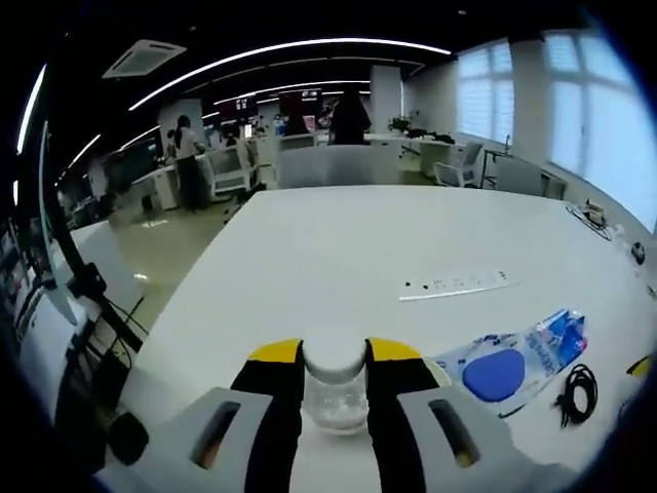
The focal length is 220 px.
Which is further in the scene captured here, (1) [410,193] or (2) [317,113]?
(2) [317,113]

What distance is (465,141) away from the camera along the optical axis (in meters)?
3.210

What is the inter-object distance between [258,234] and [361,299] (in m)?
0.344

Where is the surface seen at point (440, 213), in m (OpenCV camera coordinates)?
(0.334, -0.097, 0.620)

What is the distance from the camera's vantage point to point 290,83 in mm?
4091

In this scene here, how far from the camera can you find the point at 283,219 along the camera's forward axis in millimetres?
628

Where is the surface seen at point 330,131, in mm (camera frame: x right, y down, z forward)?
(-56, -1363, 2396)

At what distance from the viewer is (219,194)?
7.159 ft

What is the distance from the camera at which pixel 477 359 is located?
0.707ft

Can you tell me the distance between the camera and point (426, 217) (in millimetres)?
601

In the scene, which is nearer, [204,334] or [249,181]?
[204,334]

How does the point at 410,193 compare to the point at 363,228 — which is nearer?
the point at 363,228

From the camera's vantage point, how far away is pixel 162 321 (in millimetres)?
297

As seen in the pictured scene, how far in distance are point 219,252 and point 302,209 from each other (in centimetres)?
29.8

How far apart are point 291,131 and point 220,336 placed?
2408 mm

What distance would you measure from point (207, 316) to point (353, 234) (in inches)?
14.82

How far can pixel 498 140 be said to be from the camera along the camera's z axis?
91.94 inches
